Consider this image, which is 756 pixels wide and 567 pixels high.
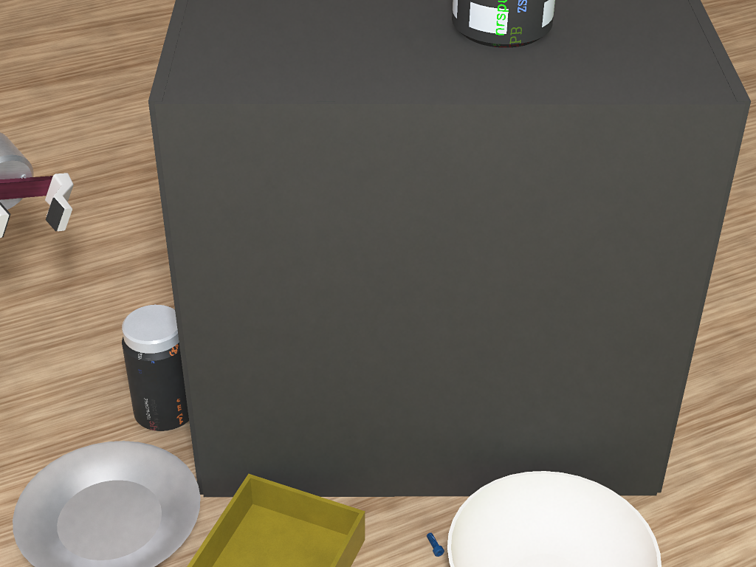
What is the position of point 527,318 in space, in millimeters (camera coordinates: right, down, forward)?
(120, 28, 963)

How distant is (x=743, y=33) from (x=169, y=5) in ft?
2.888

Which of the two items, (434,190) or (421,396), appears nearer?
(434,190)

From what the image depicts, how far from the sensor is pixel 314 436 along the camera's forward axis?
3.428 feet

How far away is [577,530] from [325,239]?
13.98 inches

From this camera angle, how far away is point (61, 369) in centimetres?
122.4

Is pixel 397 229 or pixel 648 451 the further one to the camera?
pixel 648 451

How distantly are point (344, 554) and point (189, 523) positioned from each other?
0.471ft

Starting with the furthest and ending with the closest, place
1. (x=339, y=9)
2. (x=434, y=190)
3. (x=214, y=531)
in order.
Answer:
(x=214, y=531)
(x=339, y=9)
(x=434, y=190)

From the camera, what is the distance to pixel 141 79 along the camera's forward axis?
1692 millimetres

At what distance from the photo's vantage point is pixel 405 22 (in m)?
0.937

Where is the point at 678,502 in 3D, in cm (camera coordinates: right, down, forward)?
(27.3, 19.9, 109.2)

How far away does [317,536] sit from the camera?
3.460 feet

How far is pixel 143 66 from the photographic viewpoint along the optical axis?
172.1 centimetres

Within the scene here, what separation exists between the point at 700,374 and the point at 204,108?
2.068 ft

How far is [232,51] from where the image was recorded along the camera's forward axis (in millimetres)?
898

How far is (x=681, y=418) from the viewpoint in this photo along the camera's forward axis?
1.175m
